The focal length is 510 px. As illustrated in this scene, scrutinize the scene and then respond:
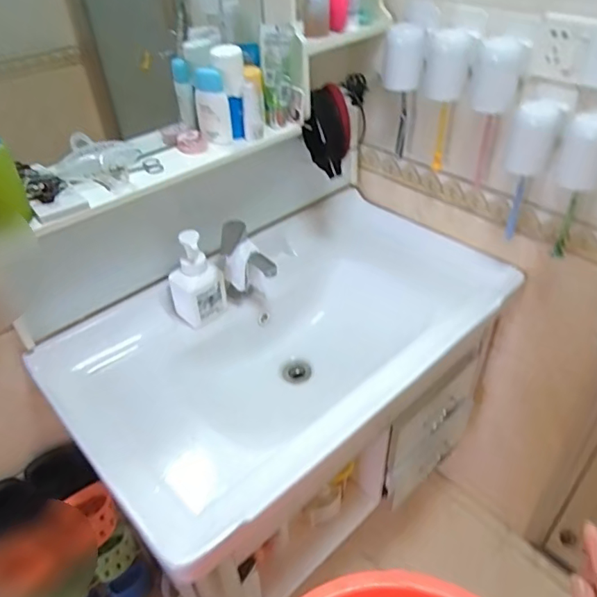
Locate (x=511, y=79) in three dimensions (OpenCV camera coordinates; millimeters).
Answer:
(339, -348, 812)

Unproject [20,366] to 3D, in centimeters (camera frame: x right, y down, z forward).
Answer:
(-45.7, 11.2, 84.0)

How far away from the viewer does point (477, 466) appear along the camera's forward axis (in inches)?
54.43

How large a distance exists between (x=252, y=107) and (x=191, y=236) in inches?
9.29

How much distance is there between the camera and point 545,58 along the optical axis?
78.5cm

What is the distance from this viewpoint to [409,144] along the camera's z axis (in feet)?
3.45

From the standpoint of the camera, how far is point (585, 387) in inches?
39.81

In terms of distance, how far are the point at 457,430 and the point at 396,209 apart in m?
0.52

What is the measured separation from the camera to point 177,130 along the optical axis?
33.75 inches

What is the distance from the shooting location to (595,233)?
0.85 meters

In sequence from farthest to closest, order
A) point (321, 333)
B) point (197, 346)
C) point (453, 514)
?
point (453, 514) → point (321, 333) → point (197, 346)

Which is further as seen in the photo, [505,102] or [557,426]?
[557,426]

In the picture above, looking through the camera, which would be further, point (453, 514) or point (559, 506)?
point (453, 514)

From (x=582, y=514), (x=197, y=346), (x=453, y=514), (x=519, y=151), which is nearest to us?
(x=519, y=151)

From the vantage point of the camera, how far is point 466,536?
1405mm

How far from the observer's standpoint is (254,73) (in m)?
0.88

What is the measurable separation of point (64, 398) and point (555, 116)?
2.874ft

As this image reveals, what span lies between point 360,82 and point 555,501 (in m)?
1.05

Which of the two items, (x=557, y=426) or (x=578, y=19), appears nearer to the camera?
(x=578, y=19)

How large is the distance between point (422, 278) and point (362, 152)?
323mm

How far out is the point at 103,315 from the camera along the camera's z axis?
900 mm

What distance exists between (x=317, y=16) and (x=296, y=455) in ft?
2.33

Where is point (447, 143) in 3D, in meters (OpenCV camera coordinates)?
(0.282, -0.294, 0.967)
